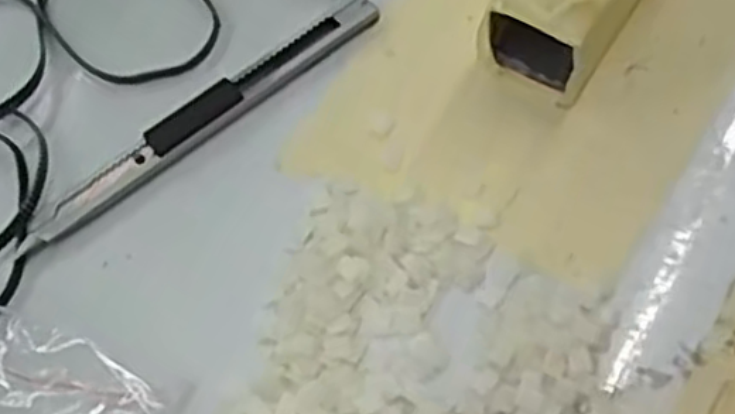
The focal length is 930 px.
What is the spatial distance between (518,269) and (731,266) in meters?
0.060

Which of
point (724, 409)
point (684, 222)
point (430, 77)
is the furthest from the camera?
point (430, 77)

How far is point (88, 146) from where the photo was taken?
295 mm

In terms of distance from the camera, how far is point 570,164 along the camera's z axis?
0.280 metres

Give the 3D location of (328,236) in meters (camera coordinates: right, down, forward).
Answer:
(-0.011, 0.009, 0.272)

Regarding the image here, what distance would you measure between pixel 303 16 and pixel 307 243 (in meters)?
0.084

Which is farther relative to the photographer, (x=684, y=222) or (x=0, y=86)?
(x=0, y=86)

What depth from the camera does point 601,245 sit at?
10.48 inches

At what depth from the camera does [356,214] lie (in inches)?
10.81

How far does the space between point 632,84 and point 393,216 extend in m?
0.088

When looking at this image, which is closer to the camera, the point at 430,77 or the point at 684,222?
the point at 684,222

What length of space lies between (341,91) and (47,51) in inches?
3.97

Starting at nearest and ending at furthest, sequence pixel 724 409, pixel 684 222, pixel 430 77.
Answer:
pixel 724 409, pixel 684 222, pixel 430 77

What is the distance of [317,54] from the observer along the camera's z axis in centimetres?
30.3

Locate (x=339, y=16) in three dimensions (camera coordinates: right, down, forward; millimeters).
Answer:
(-9, -63, 308)

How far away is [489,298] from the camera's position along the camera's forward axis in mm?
262

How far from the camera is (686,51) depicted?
29.4cm

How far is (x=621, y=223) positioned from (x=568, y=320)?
0.034 meters

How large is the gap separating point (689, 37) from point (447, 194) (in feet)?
0.313

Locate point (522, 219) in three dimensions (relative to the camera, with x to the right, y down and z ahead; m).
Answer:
(0.045, 0.004, 0.273)

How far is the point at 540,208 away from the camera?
0.899ft

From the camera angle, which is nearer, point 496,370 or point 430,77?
point 496,370

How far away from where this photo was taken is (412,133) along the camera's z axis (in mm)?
290
